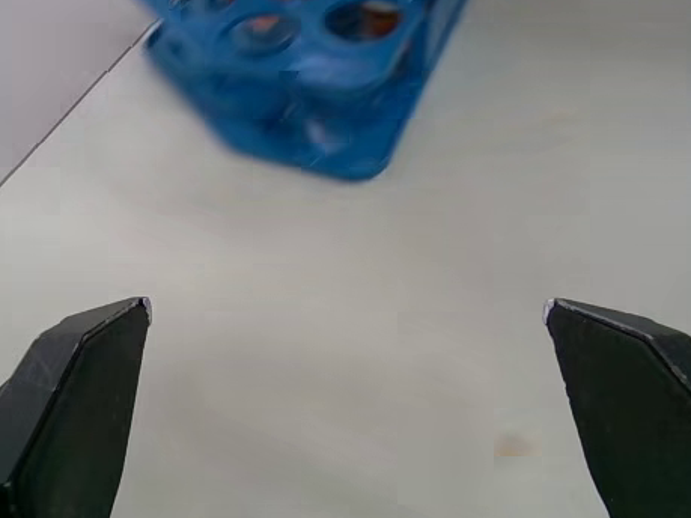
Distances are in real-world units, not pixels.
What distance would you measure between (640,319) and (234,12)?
182 mm

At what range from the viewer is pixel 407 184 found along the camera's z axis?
0.739 ft

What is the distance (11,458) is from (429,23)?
206mm

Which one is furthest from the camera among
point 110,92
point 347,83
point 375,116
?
point 110,92

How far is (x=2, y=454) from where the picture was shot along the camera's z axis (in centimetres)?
5.7

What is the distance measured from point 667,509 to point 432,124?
0.616 feet

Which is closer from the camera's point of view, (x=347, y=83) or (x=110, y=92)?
(x=347, y=83)

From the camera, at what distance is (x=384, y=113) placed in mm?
231

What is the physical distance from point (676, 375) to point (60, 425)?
72 millimetres

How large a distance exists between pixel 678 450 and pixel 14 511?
7.4 cm

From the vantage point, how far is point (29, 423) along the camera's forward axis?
0.198 feet

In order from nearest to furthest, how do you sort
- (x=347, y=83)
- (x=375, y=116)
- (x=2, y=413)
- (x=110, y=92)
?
(x=2, y=413)
(x=347, y=83)
(x=375, y=116)
(x=110, y=92)

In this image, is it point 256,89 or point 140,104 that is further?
point 140,104

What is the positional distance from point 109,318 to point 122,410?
0.047 feet

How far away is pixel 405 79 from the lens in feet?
0.77

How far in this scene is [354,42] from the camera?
20.4 cm

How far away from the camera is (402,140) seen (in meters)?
0.24

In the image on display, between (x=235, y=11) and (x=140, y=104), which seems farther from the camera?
(x=140, y=104)

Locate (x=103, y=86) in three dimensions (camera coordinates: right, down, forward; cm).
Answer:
(-11.3, -8.0, 27.3)

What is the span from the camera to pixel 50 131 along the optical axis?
25.9cm

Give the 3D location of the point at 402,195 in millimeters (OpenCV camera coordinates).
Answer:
(20, -23, 222)

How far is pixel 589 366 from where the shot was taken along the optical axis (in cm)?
9.3

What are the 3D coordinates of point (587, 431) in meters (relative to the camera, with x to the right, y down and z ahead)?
(0.037, 0.026, 0.092)
